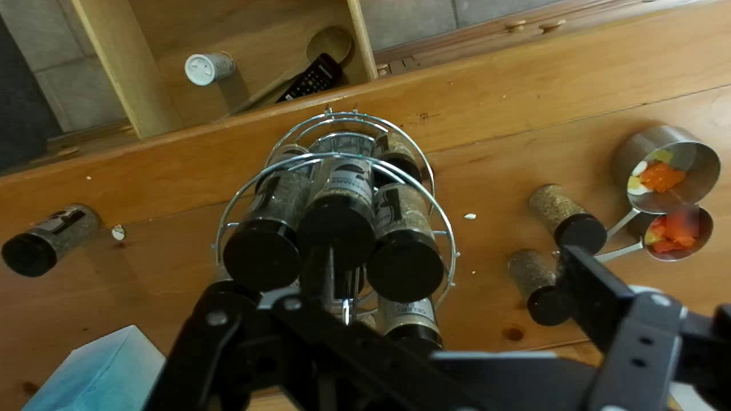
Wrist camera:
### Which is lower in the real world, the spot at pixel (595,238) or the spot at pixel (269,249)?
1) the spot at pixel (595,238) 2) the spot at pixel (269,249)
1) the spot at pixel (595,238)

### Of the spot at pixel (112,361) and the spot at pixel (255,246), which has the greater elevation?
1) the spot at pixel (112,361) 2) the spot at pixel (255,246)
2) the spot at pixel (255,246)

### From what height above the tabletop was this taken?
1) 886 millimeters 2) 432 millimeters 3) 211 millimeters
2) 432 millimeters

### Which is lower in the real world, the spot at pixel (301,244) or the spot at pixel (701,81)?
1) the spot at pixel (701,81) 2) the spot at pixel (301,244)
1) the spot at pixel (701,81)

